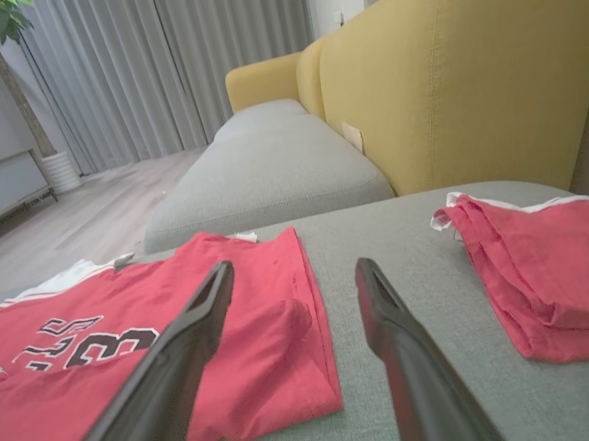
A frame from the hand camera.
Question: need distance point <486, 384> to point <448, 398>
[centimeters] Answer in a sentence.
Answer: Point <486, 384> and point <448, 398> are 15.1 centimeters apart.

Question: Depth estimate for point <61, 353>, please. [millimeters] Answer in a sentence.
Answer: Along the camera's viewing axis, point <61, 353> is 256 millimeters out.

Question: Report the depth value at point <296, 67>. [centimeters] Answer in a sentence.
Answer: The distance from the camera to point <296, 67> is 250.4 centimeters.

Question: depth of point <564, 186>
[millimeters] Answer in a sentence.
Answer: From where the picture was taken, point <564, 186> is about 568 millimeters away.

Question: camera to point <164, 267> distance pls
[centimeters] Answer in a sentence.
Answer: The estimated depth of point <164, 267> from the camera is 35.1 centimeters.

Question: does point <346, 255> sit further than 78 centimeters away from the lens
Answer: no

